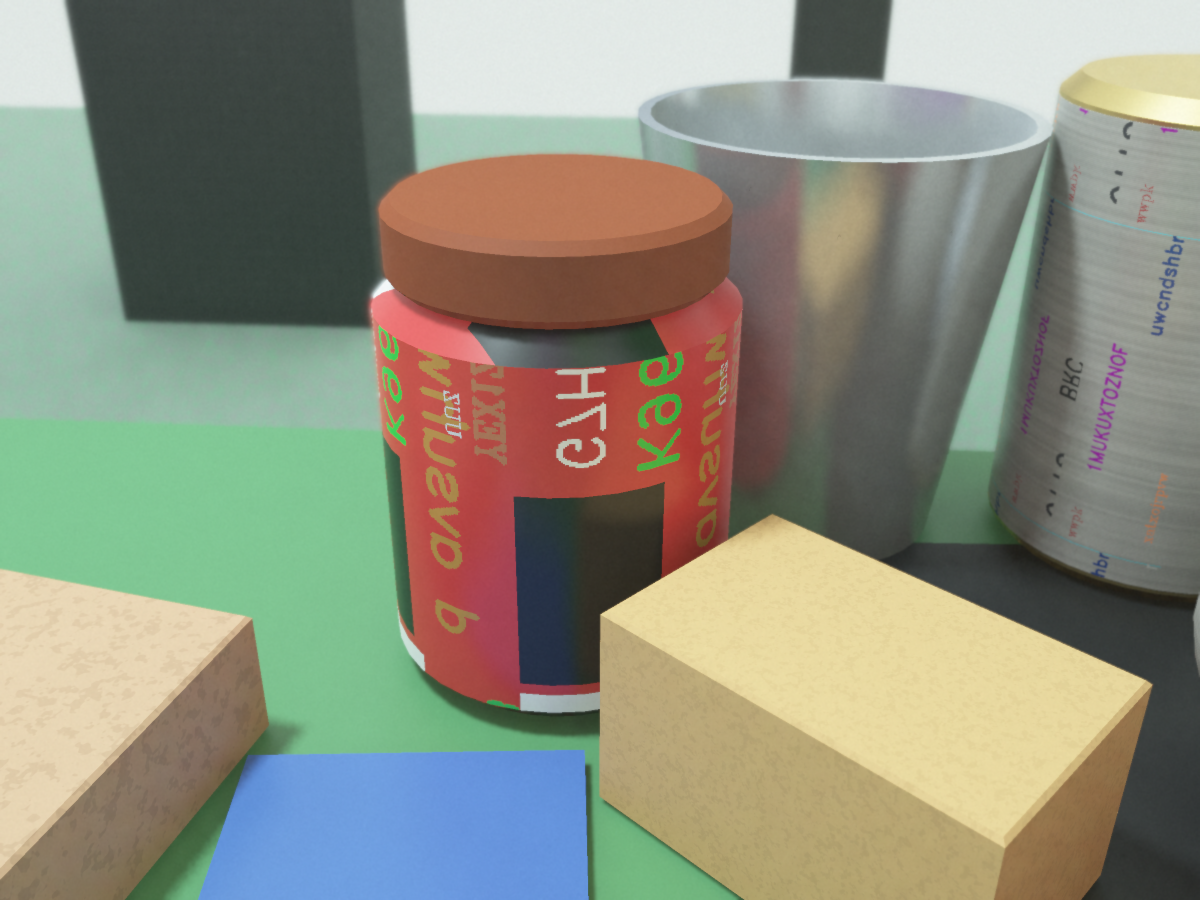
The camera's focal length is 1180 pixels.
The cup near column 854, row 282 sits 238mm from the camera.
The vector from the cup near column 854, row 282 to the box near column 858, row 731 has a length of 103mm.
Along the camera's viewing axis, the spot at column 1050, row 248 is 260mm out.
The range from the camera to the spot at column 97, row 261 is 2928mm.
The 3D distance between the spot at column 389, row 494 and the jar near column 550, row 408 comes to 50mm.
Along the camera's viewing axis, the jar near column 550, row 408 is 195mm out.
